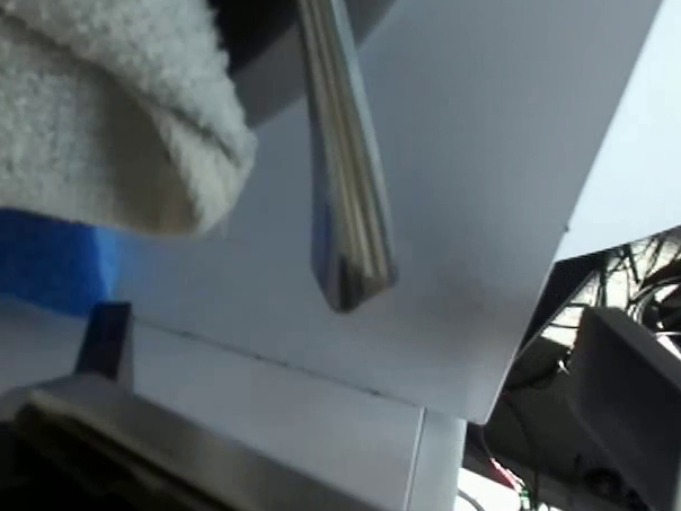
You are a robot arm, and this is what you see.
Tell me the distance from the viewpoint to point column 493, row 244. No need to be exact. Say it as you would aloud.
One hundred sixty-nine millimetres.
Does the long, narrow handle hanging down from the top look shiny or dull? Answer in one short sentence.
It looks shiny.
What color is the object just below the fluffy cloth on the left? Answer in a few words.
Bright blue
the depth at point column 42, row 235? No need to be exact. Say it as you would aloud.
One hundred sixty-one millimetres.
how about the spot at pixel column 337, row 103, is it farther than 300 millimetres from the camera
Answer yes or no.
No.
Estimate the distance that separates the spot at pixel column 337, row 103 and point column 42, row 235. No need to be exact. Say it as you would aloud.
Sixty-eight millimetres.
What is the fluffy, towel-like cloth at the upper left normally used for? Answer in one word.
Drying
